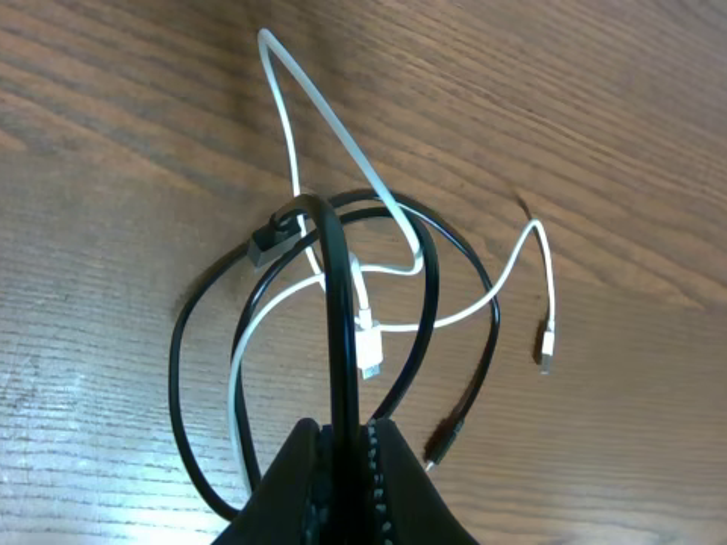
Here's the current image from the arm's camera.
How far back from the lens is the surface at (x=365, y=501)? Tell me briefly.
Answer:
Maybe 7.8 cm.
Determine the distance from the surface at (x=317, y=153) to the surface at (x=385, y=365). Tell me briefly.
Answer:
Best guess: 12.4 cm.
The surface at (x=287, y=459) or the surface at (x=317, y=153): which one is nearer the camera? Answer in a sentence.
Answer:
The surface at (x=287, y=459) is the nearer one.
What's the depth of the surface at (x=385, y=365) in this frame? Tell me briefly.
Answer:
Close to 28.3 cm.
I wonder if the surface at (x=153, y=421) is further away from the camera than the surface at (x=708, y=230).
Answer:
nope
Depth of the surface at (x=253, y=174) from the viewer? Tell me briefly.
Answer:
24.6 cm, roughly.
